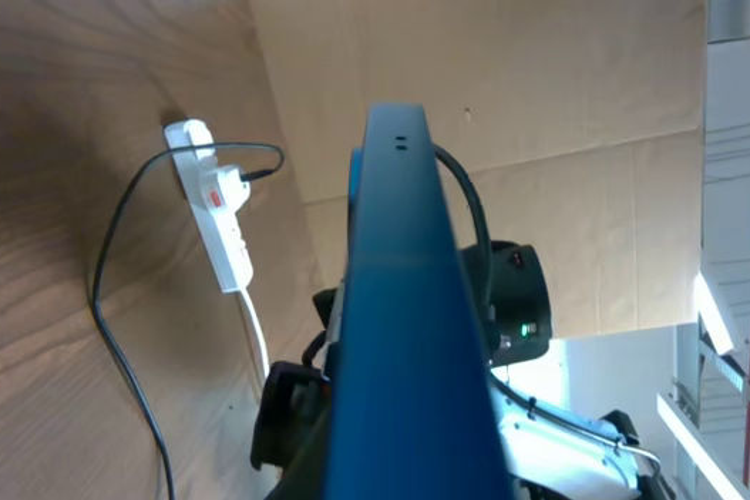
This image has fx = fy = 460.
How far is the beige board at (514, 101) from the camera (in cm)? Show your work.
Actual size ≈ 78.7 cm
Endpoints: (276, 101), (700, 101)
Apparent size = 700 - 276 = 424 px
Depth = focal length × actual size / apparent size = 460 × 78.7 / 424 = 85.4 cm
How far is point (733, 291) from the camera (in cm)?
310.6
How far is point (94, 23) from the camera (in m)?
0.425
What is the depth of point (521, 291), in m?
0.251
